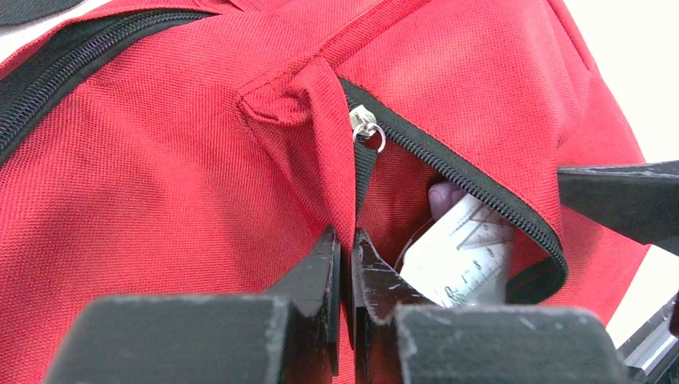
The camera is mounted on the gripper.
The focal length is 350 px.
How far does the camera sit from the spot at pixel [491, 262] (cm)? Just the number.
15.6
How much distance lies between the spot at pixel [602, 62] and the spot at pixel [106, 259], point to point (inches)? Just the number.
22.1
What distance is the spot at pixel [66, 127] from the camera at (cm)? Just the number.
13.4
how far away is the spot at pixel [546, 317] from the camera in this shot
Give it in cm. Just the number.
3.3
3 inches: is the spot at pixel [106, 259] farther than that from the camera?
yes
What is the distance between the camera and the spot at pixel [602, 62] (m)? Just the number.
0.443
